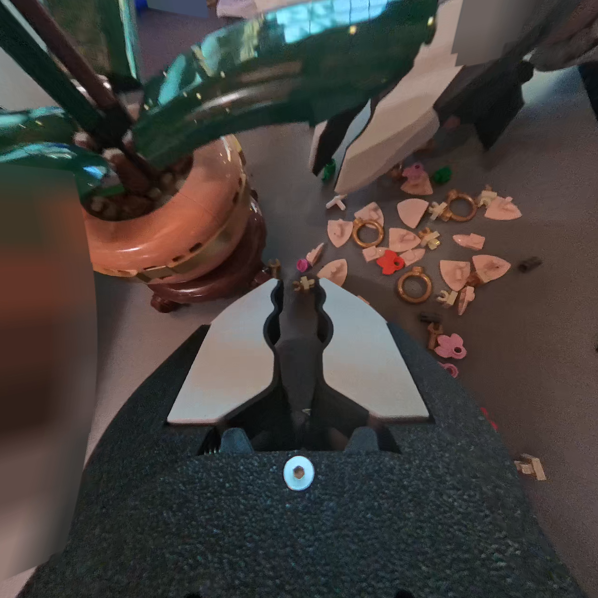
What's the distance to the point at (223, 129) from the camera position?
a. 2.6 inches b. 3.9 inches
a
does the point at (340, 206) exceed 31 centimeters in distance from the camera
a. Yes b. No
b
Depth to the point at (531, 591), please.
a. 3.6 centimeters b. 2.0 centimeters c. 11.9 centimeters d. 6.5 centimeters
a
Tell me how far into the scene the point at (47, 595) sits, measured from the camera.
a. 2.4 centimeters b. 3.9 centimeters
b
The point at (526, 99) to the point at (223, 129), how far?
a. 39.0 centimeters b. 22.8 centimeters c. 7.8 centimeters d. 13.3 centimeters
b
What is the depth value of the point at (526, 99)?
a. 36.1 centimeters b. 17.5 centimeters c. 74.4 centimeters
b
